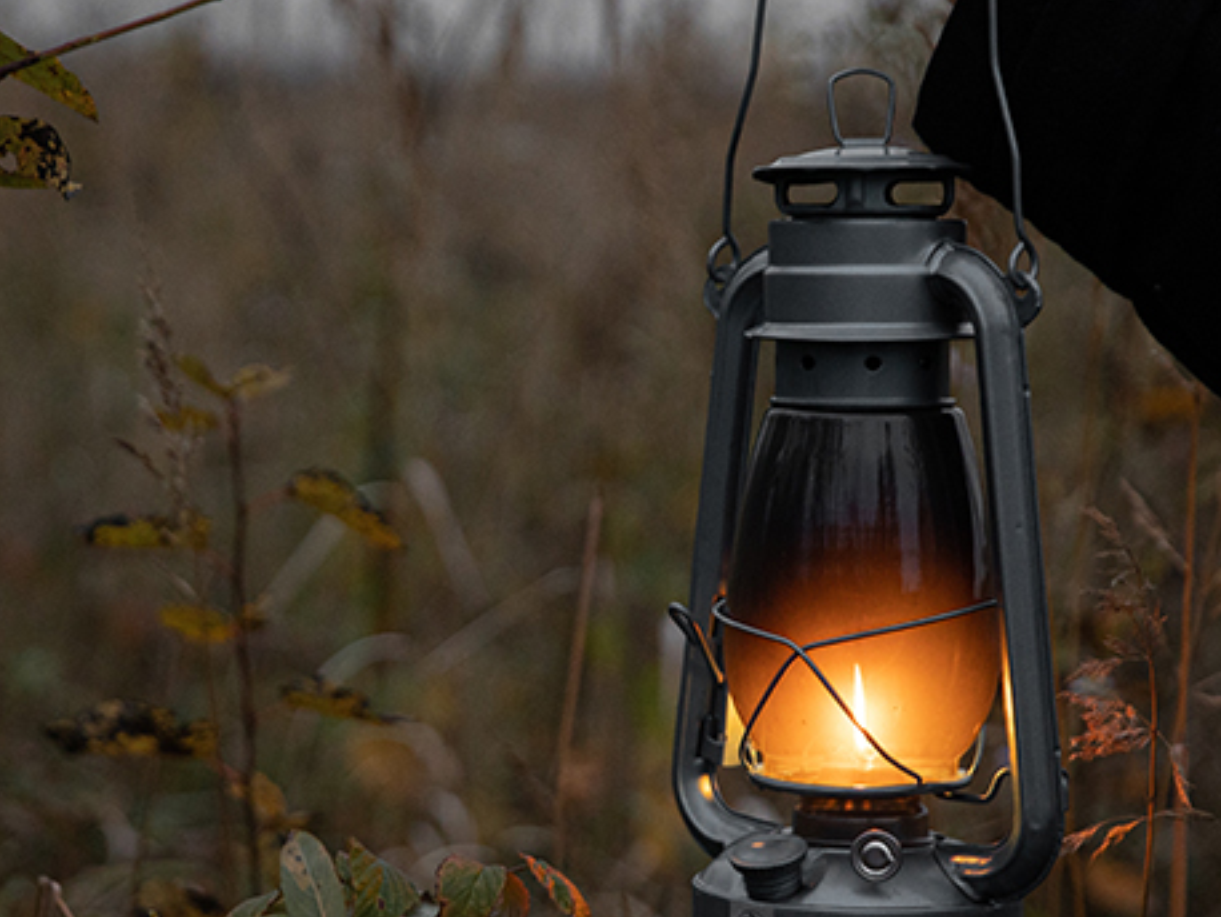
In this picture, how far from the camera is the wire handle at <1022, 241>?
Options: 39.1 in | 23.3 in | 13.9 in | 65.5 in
23.3 in
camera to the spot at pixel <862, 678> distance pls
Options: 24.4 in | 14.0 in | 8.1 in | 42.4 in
24.4 in
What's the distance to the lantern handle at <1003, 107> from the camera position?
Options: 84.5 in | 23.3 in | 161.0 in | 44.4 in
23.3 in
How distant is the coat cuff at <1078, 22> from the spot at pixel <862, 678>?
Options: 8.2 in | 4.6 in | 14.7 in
8.2 in
